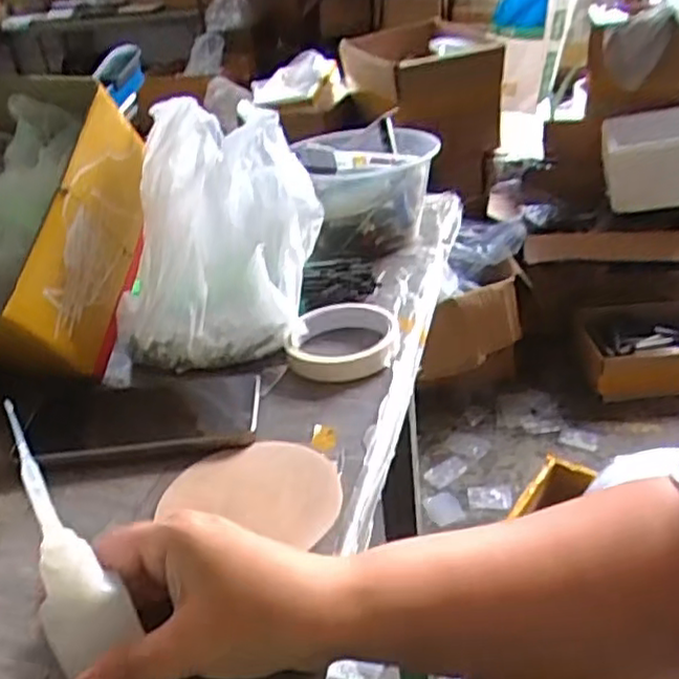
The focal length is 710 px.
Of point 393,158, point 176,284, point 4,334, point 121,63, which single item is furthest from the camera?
point 121,63

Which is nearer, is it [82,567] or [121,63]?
[82,567]

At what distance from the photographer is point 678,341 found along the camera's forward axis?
5.023 ft

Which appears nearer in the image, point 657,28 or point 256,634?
point 256,634

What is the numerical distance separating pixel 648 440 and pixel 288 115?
1.041 meters

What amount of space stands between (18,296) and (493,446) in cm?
120.1

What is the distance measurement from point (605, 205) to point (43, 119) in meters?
1.370

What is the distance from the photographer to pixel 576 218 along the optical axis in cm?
161.4

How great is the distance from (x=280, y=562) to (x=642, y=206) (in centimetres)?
136.4

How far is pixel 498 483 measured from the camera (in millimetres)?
1417

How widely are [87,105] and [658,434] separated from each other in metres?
1.327

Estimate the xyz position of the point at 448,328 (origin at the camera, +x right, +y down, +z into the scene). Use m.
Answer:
(0.219, -0.022, 1.416)

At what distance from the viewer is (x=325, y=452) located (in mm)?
442

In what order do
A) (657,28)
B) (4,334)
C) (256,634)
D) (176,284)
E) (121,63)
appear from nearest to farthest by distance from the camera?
1. (256,634)
2. (4,334)
3. (176,284)
4. (121,63)
5. (657,28)

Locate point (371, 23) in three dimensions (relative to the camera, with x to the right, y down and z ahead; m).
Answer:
(0.065, -0.640, 1.432)

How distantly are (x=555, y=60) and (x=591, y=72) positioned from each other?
256 millimetres

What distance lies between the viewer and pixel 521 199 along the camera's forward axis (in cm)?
163.0

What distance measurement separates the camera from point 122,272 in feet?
1.800

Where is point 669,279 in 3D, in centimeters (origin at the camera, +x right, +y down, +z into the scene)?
(71.2, -13.0, 152.6)

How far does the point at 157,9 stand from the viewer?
6.042 feet

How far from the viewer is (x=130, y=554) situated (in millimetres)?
309

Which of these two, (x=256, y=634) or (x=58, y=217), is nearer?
(x=256, y=634)

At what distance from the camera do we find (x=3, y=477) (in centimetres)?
45.6
